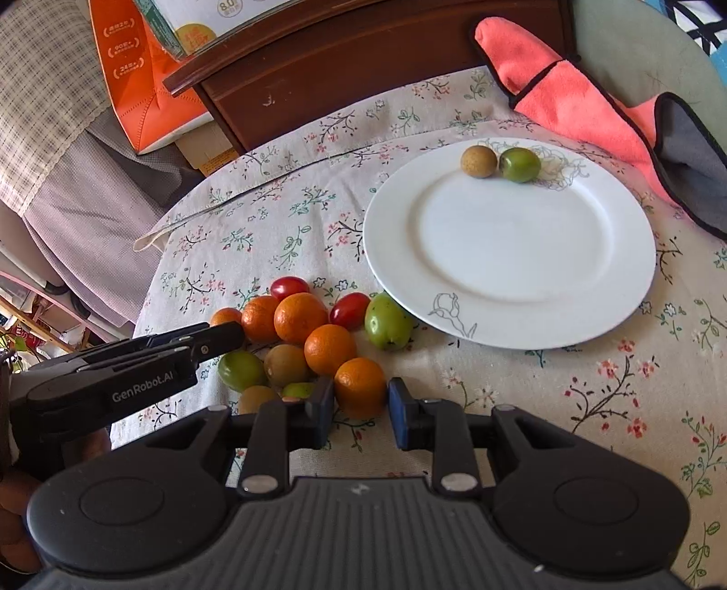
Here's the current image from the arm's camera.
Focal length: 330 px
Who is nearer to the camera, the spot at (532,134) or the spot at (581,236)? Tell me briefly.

The spot at (581,236), I think.

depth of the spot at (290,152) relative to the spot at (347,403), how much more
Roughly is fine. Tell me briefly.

Around 8 in, I think.

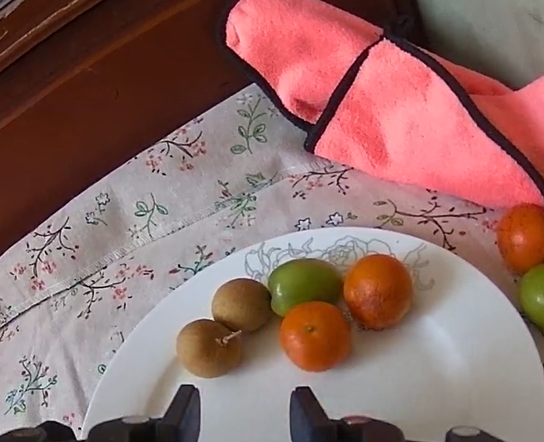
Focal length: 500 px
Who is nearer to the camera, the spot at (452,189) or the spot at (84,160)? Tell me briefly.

The spot at (452,189), I think.

